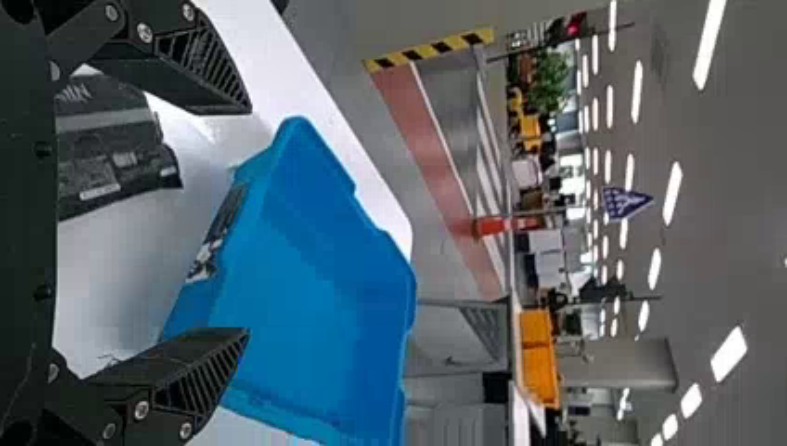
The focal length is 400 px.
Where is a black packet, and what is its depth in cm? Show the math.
Pixel: (116, 158)
Opposite edges: (86, 77), (121, 199)
Apparent size = sqrt((121 - 86)^2 + (199 - 77)^2) = 127 px
True size ≈ 7.7 cm
Distance from the camera = focal length * true size / apparent size = 400 * 7.7 / 127 = 24.3 cm
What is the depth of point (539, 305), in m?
9.472
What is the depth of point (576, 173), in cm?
1003.1
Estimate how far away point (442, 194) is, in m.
4.122
